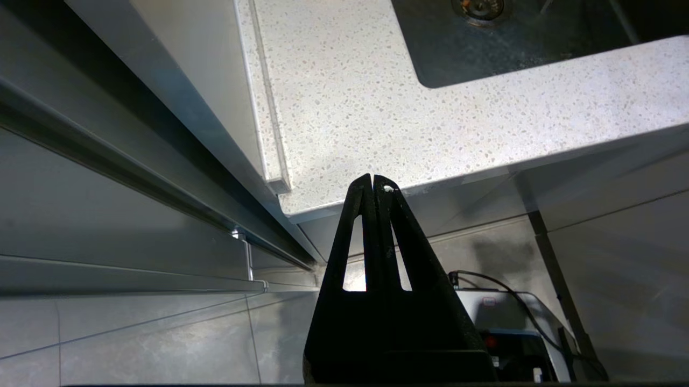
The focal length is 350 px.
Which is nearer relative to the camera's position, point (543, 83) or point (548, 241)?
point (543, 83)

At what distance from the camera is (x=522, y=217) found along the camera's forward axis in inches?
48.89

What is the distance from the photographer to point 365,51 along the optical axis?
15.17 inches

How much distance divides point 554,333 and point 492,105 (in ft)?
2.617

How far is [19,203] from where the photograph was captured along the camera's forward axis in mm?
106

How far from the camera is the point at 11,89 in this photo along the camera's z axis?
0.359ft

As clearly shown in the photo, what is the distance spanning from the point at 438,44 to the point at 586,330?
956mm

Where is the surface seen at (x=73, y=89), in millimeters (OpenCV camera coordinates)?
(-108, -43, 136)

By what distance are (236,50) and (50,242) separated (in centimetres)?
23.4

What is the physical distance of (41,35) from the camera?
126 millimetres

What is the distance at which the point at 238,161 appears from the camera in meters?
0.244

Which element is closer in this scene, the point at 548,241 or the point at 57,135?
the point at 57,135

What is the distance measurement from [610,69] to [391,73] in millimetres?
237

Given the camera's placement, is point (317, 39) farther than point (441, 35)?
No

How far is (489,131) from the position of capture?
35.8cm

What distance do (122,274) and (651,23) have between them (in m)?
0.877

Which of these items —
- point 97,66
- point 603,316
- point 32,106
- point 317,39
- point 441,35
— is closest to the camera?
point 32,106

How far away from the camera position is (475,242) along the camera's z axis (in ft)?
4.000

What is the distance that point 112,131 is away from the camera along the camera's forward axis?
6.21 inches

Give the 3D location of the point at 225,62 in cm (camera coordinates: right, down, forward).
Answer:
(-8.5, -9.4, 24.1)

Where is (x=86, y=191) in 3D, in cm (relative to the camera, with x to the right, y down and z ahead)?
(-10.7, -0.2, 14.1)

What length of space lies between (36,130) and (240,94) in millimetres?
165

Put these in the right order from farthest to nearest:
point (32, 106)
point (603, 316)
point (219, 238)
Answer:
point (603, 316), point (219, 238), point (32, 106)
